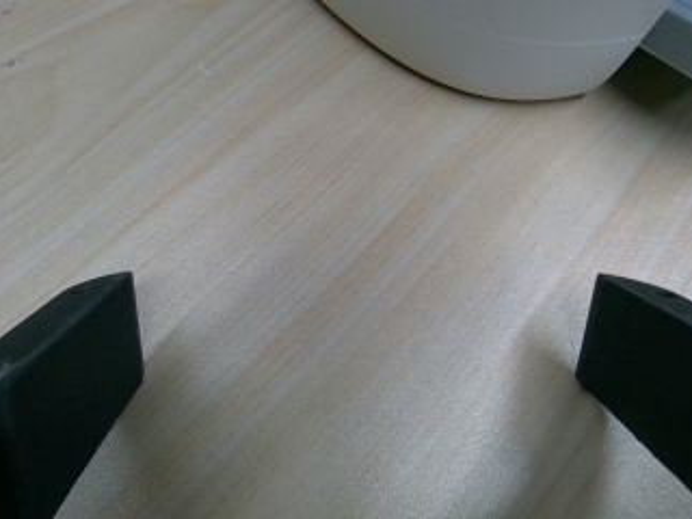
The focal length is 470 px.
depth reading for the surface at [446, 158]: 13 cm
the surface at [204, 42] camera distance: 14 cm
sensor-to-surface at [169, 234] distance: 11 cm
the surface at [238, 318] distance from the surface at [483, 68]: 9 cm
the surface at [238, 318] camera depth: 10 cm
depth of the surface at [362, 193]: 12 cm
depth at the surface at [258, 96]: 13 cm
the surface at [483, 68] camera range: 12 cm
